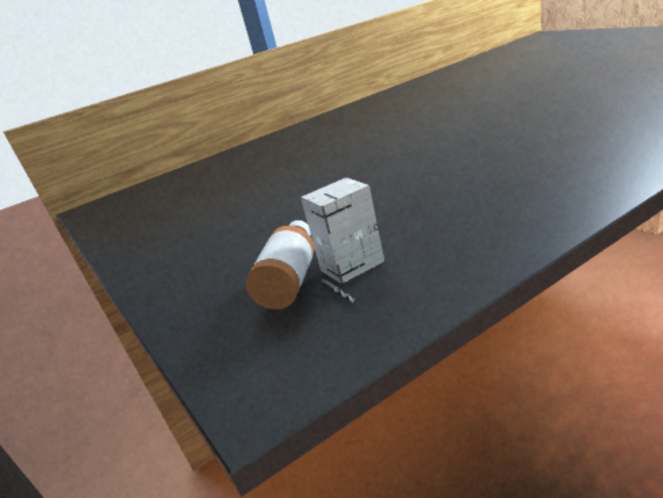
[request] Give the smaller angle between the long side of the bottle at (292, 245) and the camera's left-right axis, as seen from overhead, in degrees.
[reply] 80°
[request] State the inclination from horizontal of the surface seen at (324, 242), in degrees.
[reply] 89°
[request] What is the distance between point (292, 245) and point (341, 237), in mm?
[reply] 59 millimetres
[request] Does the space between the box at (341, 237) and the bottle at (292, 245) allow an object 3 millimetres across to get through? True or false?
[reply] true
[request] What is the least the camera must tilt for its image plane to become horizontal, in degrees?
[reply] 64°
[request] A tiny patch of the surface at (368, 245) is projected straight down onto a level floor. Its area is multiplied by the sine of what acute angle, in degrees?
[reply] 0°
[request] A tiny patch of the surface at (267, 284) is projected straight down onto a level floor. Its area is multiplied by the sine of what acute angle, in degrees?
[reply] 0°
